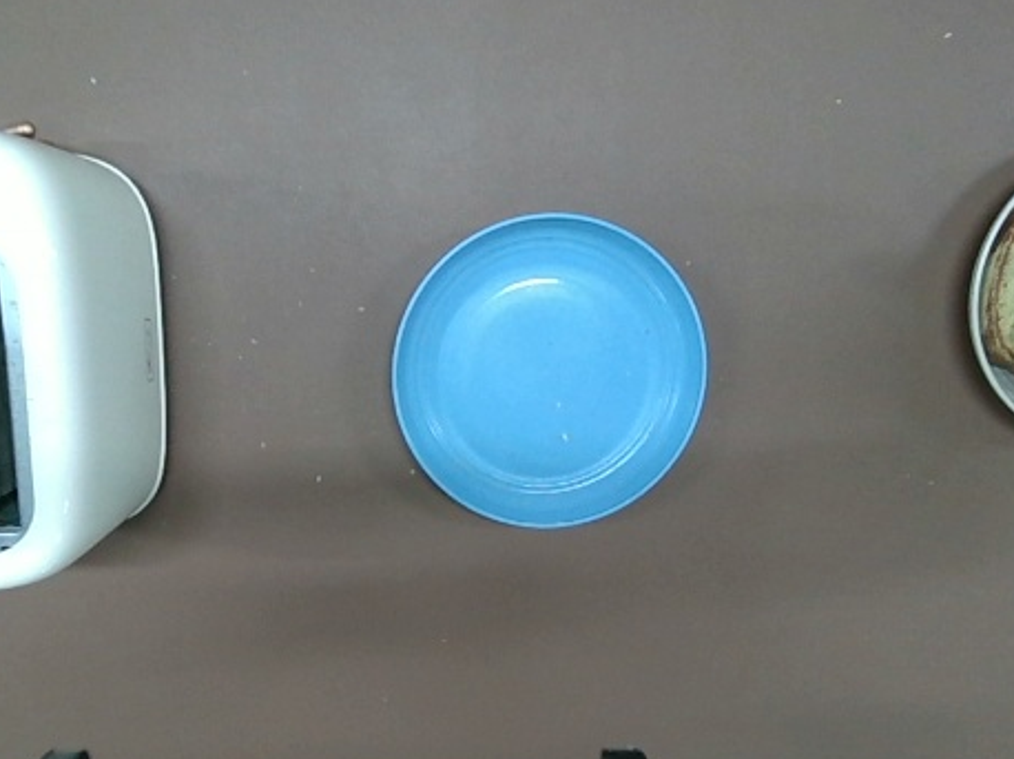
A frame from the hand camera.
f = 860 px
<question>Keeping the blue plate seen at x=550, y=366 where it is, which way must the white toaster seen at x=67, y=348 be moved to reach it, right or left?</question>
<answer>right</answer>
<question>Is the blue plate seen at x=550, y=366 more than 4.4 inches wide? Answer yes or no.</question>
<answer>yes</answer>
